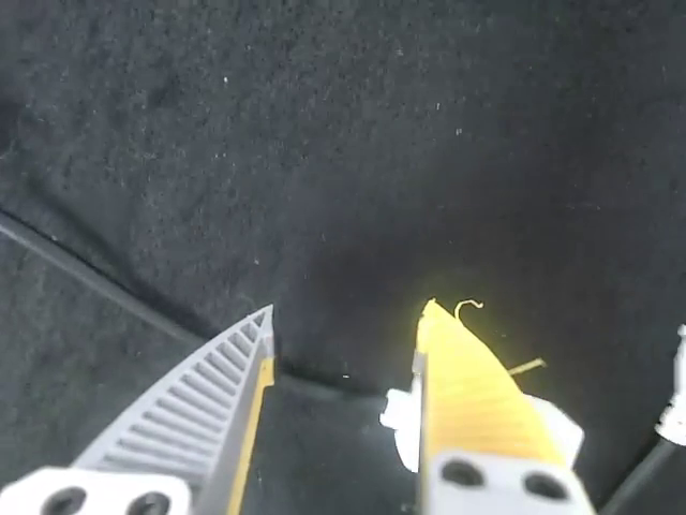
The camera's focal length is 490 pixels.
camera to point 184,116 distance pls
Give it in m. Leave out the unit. 0.140
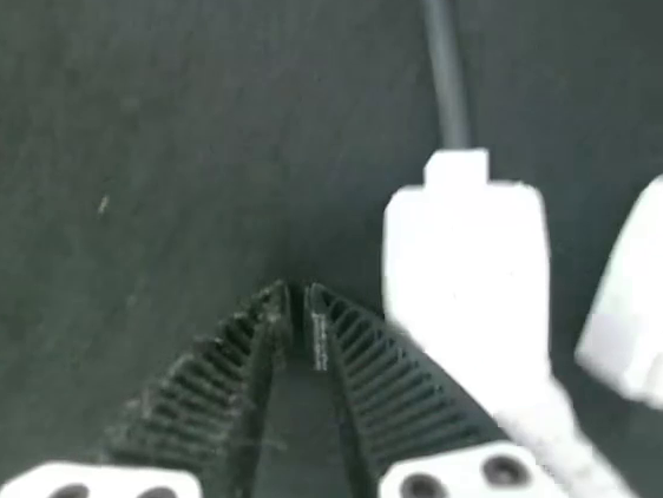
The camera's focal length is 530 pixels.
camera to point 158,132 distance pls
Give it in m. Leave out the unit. 0.109
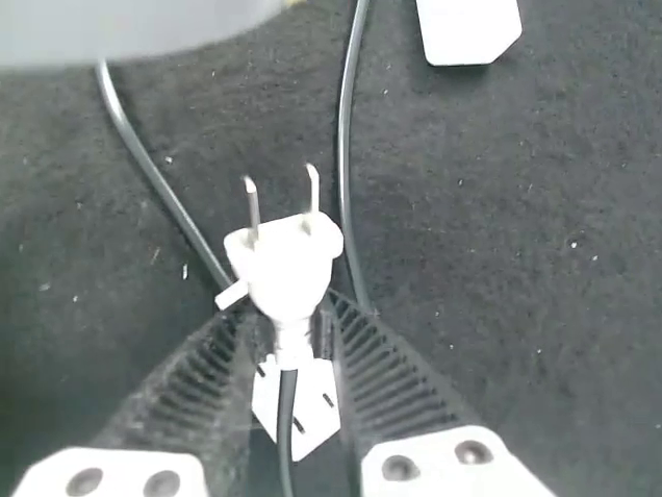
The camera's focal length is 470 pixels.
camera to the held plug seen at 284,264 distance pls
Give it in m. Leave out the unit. 0.110
